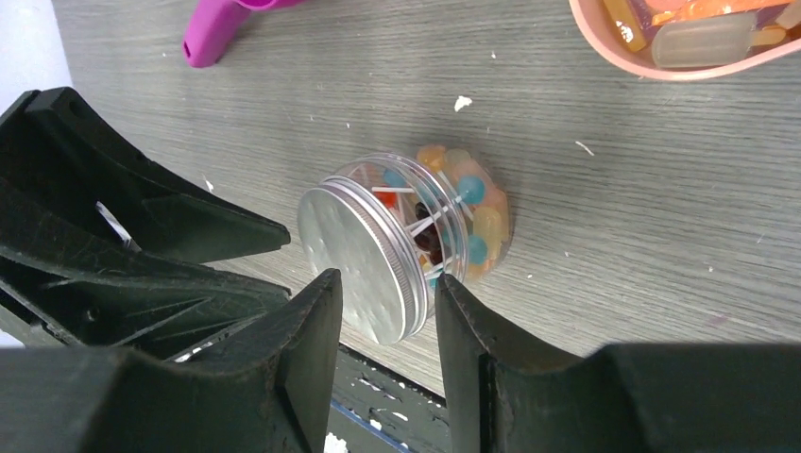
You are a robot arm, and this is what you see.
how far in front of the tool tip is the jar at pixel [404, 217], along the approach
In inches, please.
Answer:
approx. 1.2 in
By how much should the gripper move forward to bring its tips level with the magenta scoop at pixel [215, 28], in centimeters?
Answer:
approx. 19.7 cm
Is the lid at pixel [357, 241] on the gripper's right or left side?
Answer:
left
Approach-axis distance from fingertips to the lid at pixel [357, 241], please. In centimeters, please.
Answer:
approx. 2.3 cm
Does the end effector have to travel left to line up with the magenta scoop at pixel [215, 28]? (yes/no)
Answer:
yes
